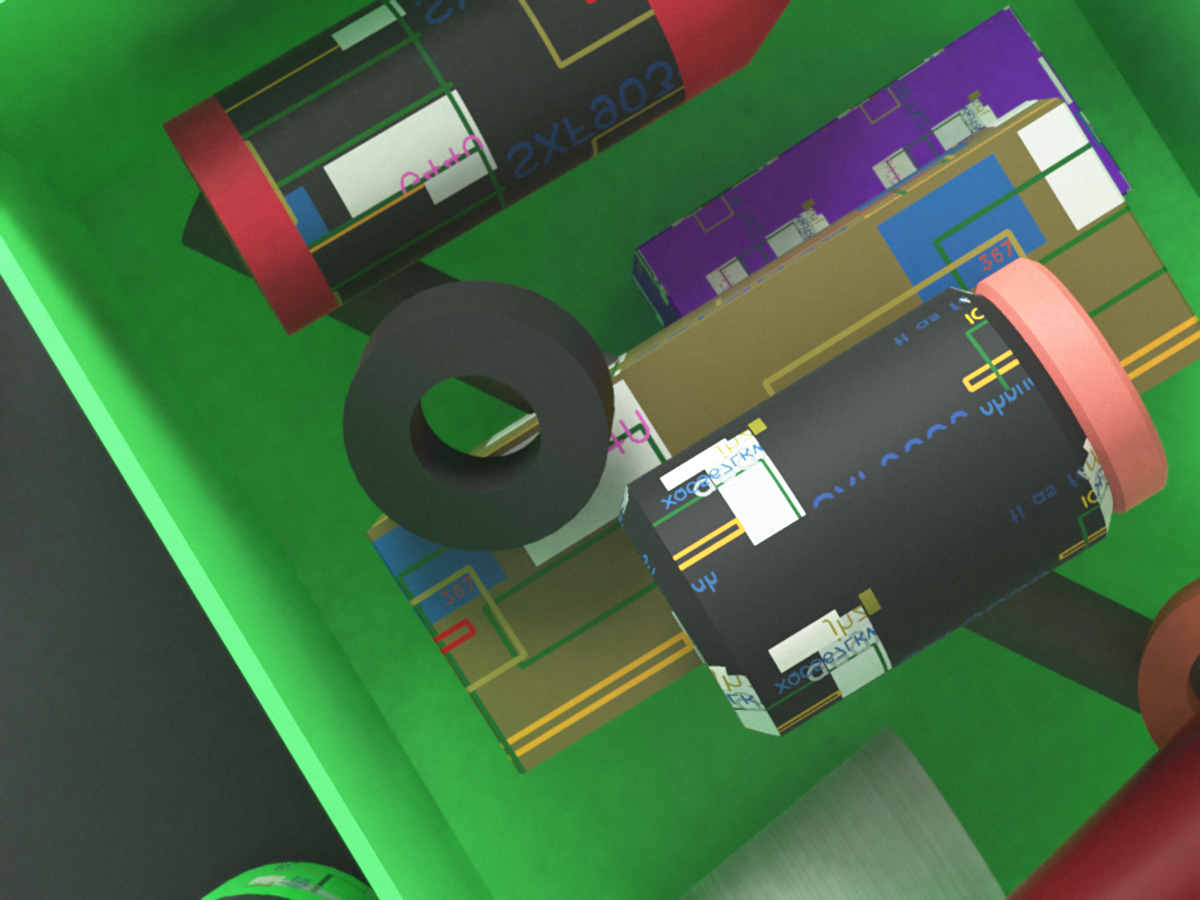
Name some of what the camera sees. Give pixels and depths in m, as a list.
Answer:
- jar [894, 494]: 0.637 m

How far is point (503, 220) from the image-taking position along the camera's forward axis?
2.800ft

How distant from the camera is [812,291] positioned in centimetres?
70.6

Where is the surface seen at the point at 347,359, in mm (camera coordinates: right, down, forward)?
(-76, -27, 851)

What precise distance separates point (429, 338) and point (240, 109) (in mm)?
85

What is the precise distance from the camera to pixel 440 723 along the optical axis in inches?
33.22

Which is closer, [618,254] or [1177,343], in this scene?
[1177,343]

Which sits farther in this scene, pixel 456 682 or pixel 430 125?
pixel 456 682

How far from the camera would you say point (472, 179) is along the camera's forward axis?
71.3cm

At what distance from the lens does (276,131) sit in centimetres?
70.2

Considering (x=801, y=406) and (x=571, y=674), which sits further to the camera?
(x=571, y=674)

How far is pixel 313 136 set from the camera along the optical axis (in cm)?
70.1

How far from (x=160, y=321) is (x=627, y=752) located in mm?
191

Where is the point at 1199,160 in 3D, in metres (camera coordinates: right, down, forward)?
(0.177, -0.085, 0.832)

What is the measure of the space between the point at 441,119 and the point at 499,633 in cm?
13.1

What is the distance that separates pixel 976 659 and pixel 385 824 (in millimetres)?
235

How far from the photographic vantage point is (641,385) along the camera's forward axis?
27.95 inches

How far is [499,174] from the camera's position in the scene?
2.351 ft
